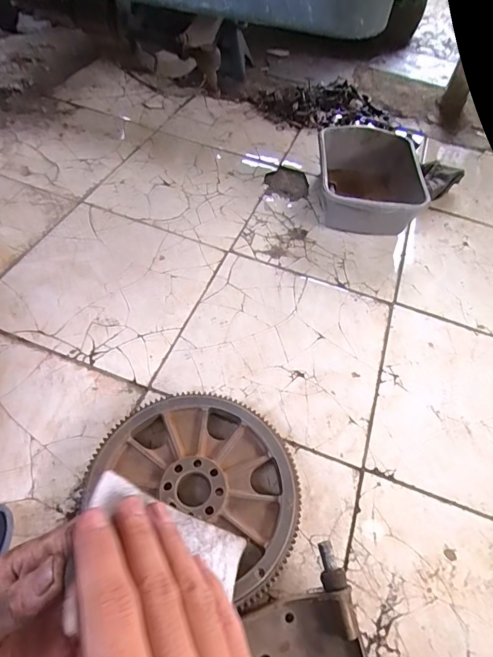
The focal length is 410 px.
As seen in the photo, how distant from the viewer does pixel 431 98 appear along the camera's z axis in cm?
148.6

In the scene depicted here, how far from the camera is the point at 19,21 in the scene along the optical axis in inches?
45.54

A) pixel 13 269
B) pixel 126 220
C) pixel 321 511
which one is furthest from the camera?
pixel 126 220

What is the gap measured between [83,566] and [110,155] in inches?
46.11

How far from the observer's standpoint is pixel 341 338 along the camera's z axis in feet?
2.803

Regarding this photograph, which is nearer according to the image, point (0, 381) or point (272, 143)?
point (0, 381)

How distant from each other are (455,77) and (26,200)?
1.424 metres

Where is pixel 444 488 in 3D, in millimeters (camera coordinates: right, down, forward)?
(333, 270, 684)

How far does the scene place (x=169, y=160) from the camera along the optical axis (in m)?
1.174

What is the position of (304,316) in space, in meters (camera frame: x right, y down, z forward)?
(0.127, -0.027, 0.882)

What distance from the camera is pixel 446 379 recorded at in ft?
2.676

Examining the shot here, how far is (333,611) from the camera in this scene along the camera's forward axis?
535 mm

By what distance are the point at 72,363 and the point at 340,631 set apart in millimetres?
604

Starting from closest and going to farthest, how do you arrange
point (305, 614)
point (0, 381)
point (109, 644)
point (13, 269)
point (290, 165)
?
point (109, 644) < point (305, 614) < point (0, 381) < point (13, 269) < point (290, 165)

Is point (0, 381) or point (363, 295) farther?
point (363, 295)

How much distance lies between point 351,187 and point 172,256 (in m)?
0.601

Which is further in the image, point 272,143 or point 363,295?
point 272,143

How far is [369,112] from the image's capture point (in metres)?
1.373

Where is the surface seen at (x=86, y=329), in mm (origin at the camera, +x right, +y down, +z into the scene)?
(-316, 1, 803)

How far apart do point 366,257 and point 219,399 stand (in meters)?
0.543

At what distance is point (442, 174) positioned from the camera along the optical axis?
111.2 cm

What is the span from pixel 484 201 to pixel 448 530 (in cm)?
93.8

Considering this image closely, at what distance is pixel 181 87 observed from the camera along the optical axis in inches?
53.20
